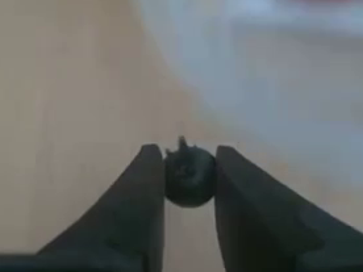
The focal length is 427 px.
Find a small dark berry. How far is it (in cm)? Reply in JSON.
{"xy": [189, 178], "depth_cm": 10.9}
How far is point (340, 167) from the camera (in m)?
0.156
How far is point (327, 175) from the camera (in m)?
0.155
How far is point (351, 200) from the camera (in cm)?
15.3
